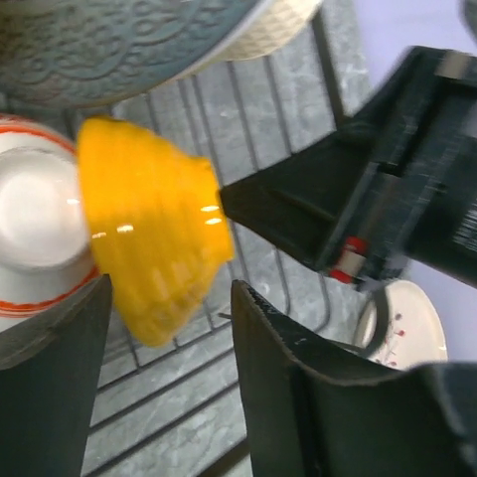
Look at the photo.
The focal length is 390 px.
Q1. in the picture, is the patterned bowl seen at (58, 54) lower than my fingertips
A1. no

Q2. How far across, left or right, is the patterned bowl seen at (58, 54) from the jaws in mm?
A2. left 44 mm

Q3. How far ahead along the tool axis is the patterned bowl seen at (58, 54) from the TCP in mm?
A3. approx. 69 mm

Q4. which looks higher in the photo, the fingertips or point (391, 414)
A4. the fingertips

